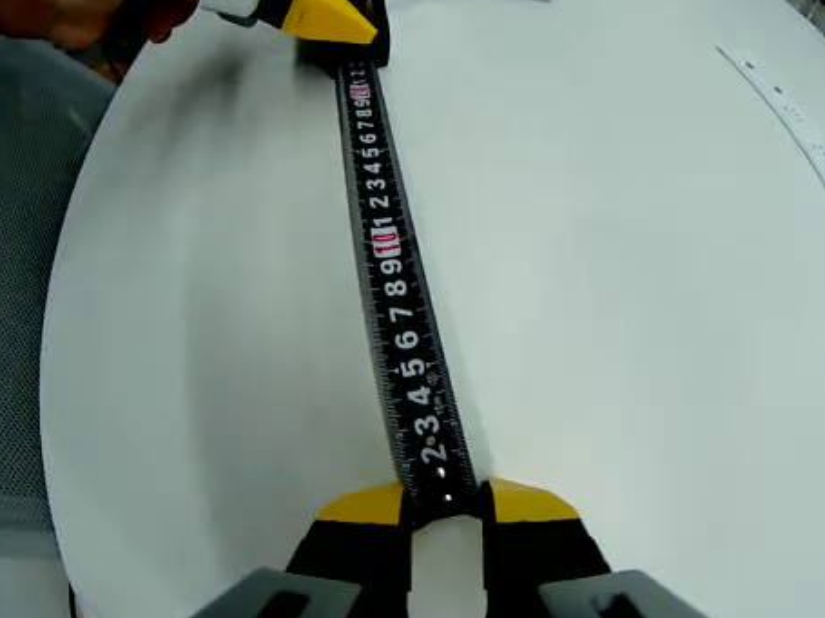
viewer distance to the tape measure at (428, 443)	11.0 centimetres
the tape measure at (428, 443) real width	2.2 centimetres
